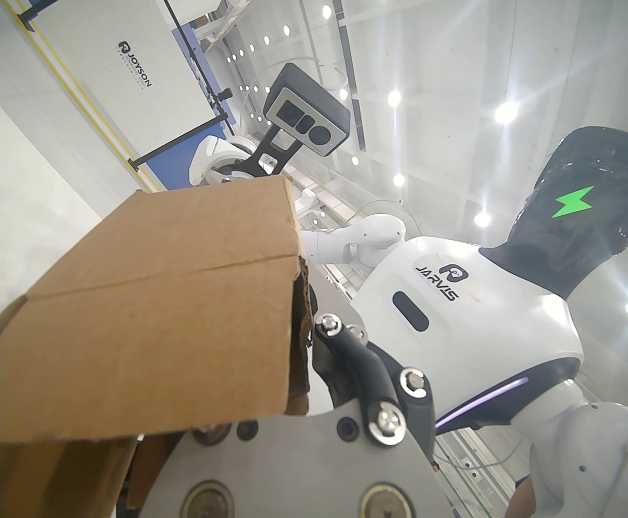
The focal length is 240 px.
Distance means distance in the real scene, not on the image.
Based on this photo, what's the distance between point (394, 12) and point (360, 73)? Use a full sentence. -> Taking depth into account, point (394, 12) and point (360, 73) are 110.1 centimetres apart.
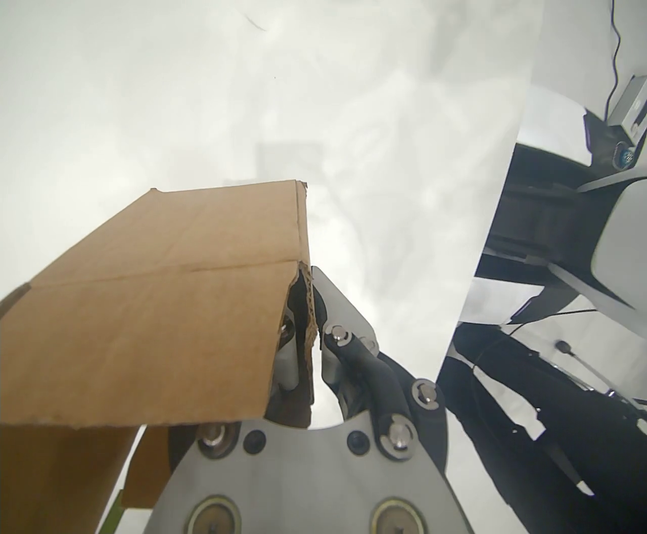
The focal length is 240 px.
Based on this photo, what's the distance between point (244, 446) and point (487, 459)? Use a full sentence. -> Taking depth into account, point (244, 446) and point (487, 459) are 82.6 centimetres apart.
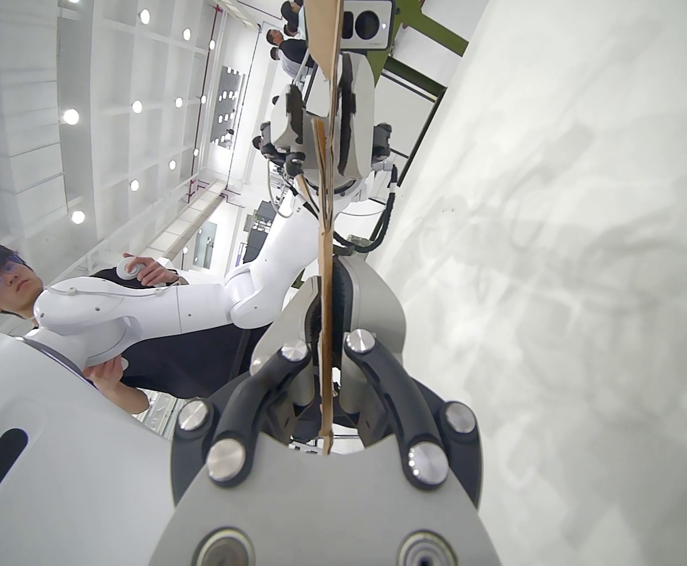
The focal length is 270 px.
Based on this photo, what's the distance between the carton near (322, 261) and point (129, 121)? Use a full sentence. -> Taking depth into account, the carton near (322, 261) and point (129, 121) are 575.8 centimetres apart.
